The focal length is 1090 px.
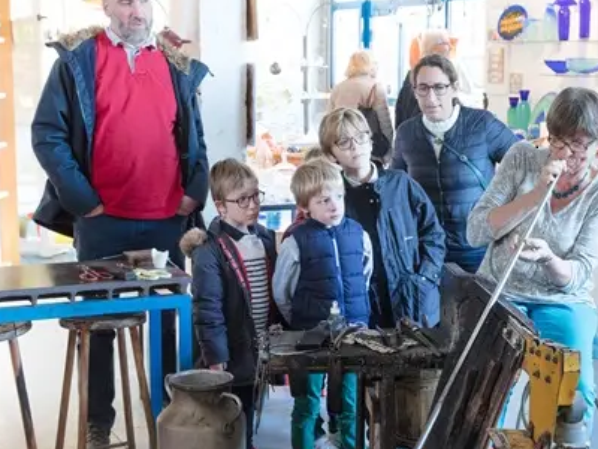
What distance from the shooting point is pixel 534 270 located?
111 inches

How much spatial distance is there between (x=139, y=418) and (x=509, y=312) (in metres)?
2.32

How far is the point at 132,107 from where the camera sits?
351cm

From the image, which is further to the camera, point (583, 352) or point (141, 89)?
point (141, 89)

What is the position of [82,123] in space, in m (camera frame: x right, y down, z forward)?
(-0.66, -0.31, 3.47)

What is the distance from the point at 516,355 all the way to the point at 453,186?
1591 mm

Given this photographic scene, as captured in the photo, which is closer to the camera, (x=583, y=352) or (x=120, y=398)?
(x=583, y=352)

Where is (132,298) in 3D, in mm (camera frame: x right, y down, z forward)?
(-459, 206, 3089)

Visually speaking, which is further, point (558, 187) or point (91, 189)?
point (91, 189)

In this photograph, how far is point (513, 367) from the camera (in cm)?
218

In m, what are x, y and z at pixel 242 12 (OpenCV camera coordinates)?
(-0.22, -0.84, 4.40)

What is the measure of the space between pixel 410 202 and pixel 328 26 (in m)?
9.14

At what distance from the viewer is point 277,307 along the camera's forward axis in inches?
133

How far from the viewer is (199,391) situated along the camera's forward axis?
2.94 metres

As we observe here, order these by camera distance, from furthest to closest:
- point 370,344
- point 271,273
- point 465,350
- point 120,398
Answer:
point 120,398, point 271,273, point 370,344, point 465,350

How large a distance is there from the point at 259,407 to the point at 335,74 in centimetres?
933

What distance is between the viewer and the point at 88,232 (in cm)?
357

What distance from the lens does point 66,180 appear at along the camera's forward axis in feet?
11.2

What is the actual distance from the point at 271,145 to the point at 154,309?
309 cm

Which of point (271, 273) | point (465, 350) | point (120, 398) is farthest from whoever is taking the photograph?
point (120, 398)

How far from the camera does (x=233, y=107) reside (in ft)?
14.4

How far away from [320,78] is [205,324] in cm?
911

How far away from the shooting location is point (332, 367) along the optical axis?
2.61 metres
